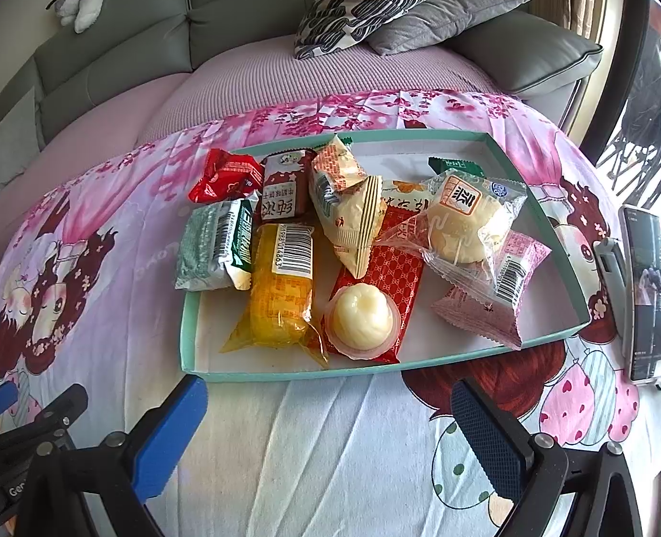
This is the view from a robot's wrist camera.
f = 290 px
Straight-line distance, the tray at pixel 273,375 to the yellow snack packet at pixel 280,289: 5.6 cm.
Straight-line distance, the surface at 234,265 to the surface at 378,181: 10.0 cm.
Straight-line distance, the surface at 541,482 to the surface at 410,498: 12.6 cm.
